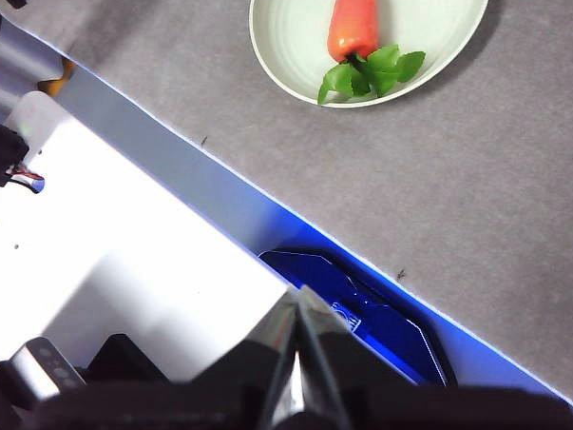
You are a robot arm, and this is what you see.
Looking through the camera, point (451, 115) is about 33 centimetres away.
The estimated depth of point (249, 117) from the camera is 40 centimetres.
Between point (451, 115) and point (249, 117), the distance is 18 centimetres.
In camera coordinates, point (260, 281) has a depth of 36 centimetres.
